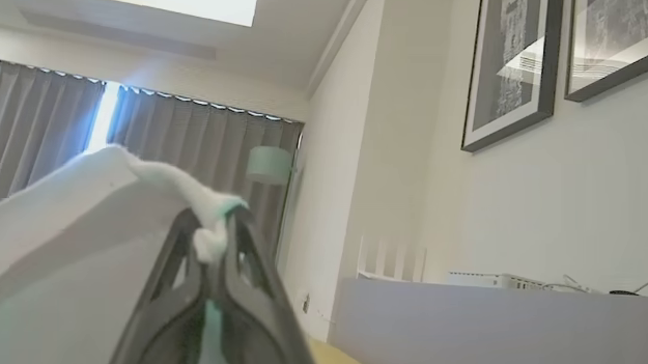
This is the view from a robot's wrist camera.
* **the point at (x=136, y=139) range from camera:** 3.75 m
* **range to the point at (x=138, y=98):** 3.82 m
* **viewer distance to the point at (x=587, y=55):** 1.25 m
* **sensor-to-point at (x=72, y=102) distance:** 3.70 m
* **nearer item, the point at (x=249, y=16) vs the point at (x=409, y=178):** the point at (x=409, y=178)
* **the point at (x=249, y=16) → the point at (x=587, y=55) length:** 2.27 m
* **Euclidean the point at (x=72, y=102)–the point at (x=136, y=139):** 0.61 m
* **the point at (x=255, y=35) depth value:** 3.37 m
